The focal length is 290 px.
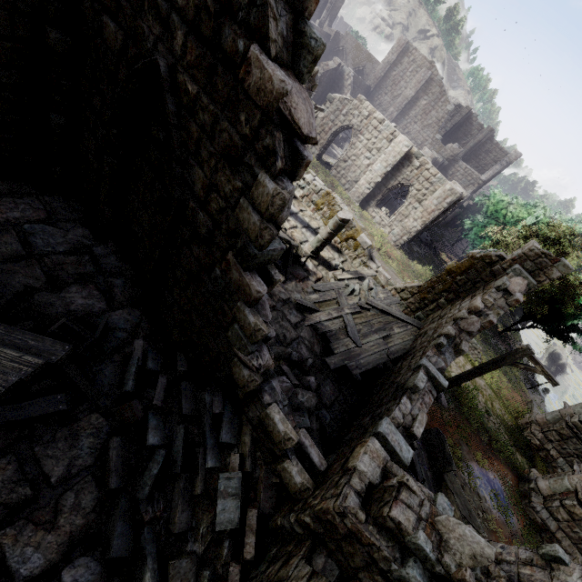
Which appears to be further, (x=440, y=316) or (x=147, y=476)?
(x=440, y=316)

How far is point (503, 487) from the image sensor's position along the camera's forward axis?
486 inches

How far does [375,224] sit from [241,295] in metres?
22.2

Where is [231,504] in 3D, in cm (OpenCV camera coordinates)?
(-91, 327, 446)

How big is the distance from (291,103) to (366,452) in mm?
4906

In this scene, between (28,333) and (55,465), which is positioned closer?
(55,465)

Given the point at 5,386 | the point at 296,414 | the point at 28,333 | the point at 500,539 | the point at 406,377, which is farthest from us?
the point at 500,539

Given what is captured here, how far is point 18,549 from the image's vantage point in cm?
357

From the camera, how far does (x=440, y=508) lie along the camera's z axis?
13.6 ft

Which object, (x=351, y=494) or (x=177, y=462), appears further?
(x=177, y=462)

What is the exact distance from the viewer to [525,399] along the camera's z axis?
839 inches

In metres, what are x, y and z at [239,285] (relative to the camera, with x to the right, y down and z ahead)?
(-0.76, -0.09, 4.30)

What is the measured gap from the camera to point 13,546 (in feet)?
11.7

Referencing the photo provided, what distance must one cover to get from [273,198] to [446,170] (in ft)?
138

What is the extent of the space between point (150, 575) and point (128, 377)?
2.79 metres

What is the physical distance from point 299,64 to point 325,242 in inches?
319

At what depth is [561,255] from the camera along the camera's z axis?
1852 centimetres

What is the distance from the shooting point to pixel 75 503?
4.06 m

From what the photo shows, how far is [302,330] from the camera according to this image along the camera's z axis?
895 centimetres

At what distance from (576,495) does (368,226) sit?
59.9 feet

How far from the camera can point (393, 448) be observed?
5.54 meters

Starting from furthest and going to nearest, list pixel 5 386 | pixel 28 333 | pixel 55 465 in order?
pixel 28 333 > pixel 55 465 > pixel 5 386

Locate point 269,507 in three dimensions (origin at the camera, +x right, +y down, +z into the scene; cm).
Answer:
(-36, 361, 484)
